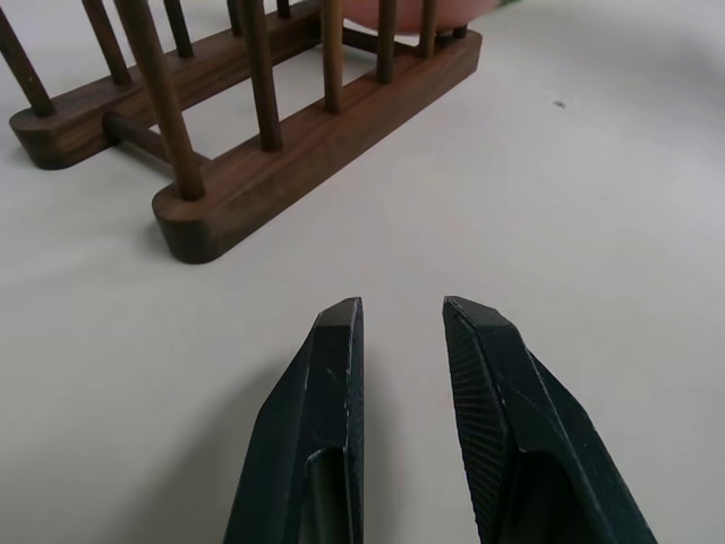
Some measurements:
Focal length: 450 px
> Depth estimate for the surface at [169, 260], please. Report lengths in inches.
6.2 in.
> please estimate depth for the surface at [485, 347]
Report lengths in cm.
7.4 cm.
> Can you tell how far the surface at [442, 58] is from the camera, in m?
0.232 m.
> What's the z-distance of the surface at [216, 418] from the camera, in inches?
4.6 in.
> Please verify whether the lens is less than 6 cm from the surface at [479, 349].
No.
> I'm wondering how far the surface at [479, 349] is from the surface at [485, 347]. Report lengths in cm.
0.1 cm.
